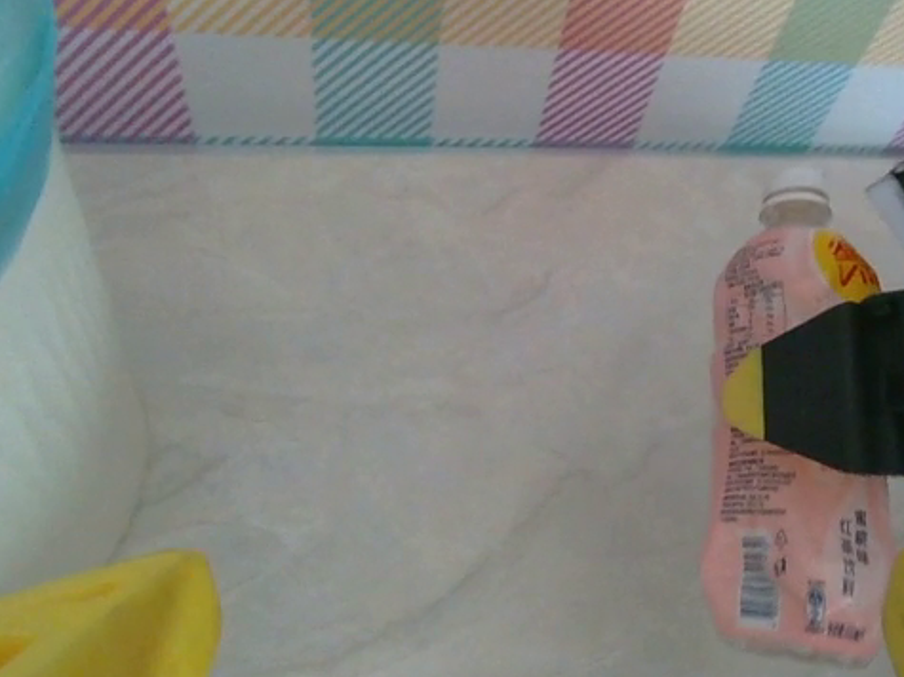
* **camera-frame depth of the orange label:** 30.4cm.
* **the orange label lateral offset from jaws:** Right 12.4cm.
